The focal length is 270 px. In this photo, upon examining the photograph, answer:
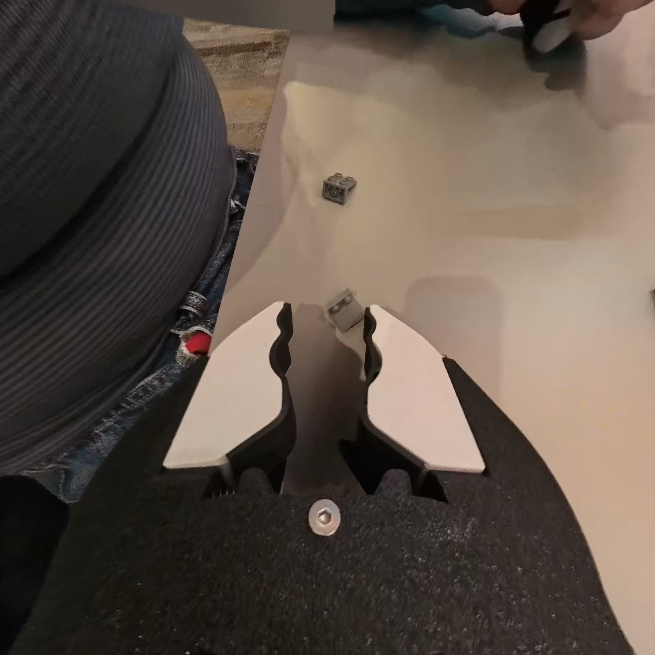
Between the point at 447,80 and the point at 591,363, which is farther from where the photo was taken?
the point at 447,80

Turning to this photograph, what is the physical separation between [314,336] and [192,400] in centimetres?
8.6

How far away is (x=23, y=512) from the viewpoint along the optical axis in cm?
29.4

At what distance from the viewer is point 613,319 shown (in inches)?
5.18

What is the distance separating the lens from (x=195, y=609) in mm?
39

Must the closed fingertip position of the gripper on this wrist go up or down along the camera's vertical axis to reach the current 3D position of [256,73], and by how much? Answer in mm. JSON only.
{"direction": "up", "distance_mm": 1094}

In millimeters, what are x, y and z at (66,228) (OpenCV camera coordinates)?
(-110, -42, 116)

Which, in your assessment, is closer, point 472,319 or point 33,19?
point 33,19

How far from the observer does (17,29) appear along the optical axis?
7.6 centimetres

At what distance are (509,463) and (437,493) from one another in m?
0.02

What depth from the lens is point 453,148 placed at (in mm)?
169

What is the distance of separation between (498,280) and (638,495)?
107 mm

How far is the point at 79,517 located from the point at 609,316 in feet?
0.67

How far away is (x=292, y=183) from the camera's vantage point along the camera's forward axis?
184 millimetres

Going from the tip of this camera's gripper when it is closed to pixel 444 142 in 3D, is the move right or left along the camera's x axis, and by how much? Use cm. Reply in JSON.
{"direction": "right", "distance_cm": 7.3}

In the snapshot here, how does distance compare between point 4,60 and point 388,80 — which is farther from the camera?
point 388,80

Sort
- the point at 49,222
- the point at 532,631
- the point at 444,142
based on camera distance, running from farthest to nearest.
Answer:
the point at 444,142, the point at 49,222, the point at 532,631

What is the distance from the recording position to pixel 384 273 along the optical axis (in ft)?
0.52

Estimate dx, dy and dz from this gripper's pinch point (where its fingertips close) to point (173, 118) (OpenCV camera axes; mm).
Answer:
(-82, -101, 2)

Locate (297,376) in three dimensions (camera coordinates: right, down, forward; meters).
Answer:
(-0.017, 0.027, 0.152)

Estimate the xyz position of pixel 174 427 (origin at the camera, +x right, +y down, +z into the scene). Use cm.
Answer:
(-3.8, 2.5, 6.9)

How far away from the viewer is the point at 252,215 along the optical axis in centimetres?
18.3

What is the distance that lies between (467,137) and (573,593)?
0.21 metres

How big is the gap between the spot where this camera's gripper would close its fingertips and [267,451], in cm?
8.6

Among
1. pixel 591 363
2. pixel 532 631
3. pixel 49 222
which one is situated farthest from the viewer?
pixel 591 363

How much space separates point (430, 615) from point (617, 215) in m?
0.20

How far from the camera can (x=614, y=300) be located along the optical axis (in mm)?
133
